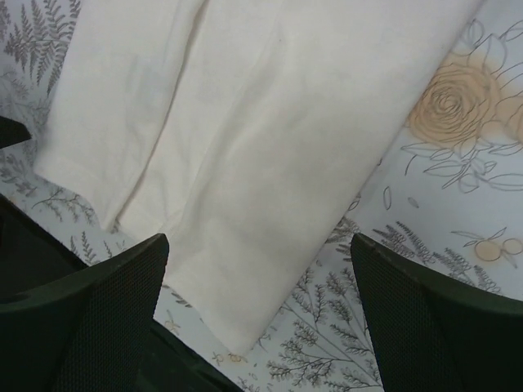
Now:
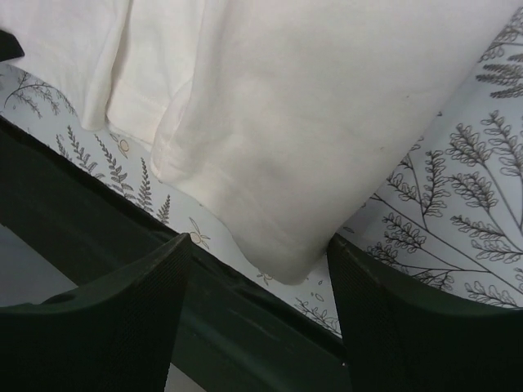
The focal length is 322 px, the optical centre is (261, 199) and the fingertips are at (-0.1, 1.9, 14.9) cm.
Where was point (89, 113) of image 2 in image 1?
[109, 218]
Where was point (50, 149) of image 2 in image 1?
[62, 245]
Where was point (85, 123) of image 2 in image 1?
[105, 225]
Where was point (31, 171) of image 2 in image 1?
[39, 259]
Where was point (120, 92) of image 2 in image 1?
[132, 208]
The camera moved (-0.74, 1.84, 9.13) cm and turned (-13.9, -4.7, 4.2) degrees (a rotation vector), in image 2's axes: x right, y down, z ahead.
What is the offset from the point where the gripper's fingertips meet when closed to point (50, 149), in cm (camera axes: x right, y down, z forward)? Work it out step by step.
Match in image 1: (62, 245)
Lens distortion: small
With the camera's turn undone = (62, 245) rotated by (13.9, 4.7, -4.2) degrees = (99, 179)
Parallax in x = 99 - 50 = 49 px
Pixels from centre = 99 - 261 = -162 px
Depth = (focal length · move right - pixels from centre · move ahead) / parallax = (322 · (-0.74) - (-162) · 9.13) / 49 = (-238.28 - (-1479.06)) / 49 = 1240.78 / 49 = 25.3 cm
Right of the camera ≈ -16.8 cm
Down from the camera ≈ -4.0 cm
Offset = (right, down, depth) - fingertips = (-16.8, -4.0, 25.3) - (-0.1, 1.9, 14.9) = (-16.7, -5.9, 10.4) cm
Between the fingers? no
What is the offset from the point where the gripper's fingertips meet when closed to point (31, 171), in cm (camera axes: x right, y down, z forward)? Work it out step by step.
Match in image 1: (39, 259)
Lens distortion: small
With the camera's turn undone = (39, 259) rotated by (13.9, 4.7, -4.2) degrees = (82, 193)
Parallax in x = 82 - 31 = 51 px
Pixels from centre = 82 - 261 = -179 px
Depth = (focal length · move right - pixels from centre · move ahead) / parallax = (322 · (-0.74) - (-179) · 9.13) / 51 = (-238.28 - (-1634.27)) / 51 = 1395.99 / 51 = 27.4 cm
Right of the camera ≈ -19.9 cm
Down from the camera ≈ -2.5 cm
Offset = (right, down, depth) - fingertips = (-19.9, -2.5, 27.4) - (-0.1, 1.9, 14.9) = (-19.8, -4.4, 12.5) cm
Between the fingers? no
